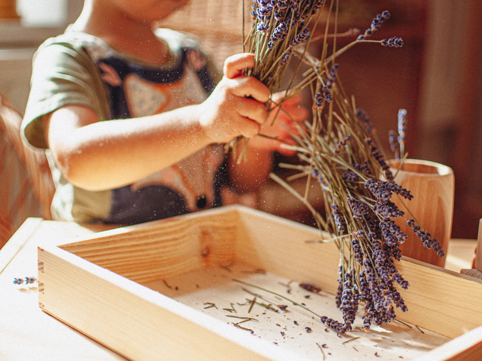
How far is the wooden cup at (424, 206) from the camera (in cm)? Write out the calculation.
Edges: (426, 160), (420, 260)
Physical size ≈ 12.7 cm
Size in pixels = √((426 − 420)² + (260 − 160)²) = 100 px
Focal length ≈ 460 px
Distance = focal length × physical size / size in pixels = 460 × 12.7 / 100 = 58.4 cm
